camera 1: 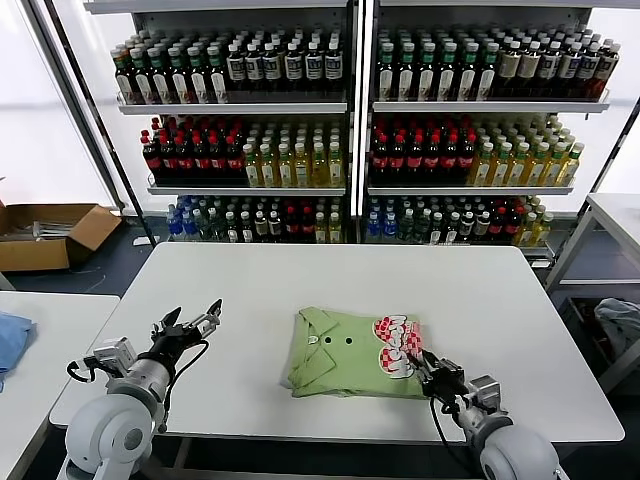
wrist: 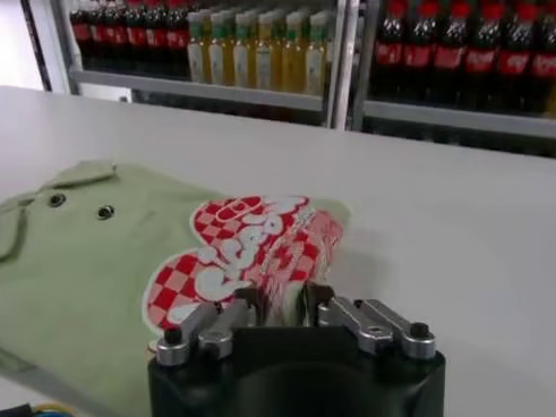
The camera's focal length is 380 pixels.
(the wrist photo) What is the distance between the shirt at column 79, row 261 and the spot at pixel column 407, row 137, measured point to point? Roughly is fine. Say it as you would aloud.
One thousand eighty-three millimetres
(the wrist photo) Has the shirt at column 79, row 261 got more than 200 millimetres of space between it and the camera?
Yes
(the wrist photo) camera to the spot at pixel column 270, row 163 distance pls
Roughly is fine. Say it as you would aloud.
Four hundred seventy-nine millimetres
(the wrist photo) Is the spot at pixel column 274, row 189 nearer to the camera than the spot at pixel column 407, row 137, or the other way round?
The spot at pixel column 274, row 189
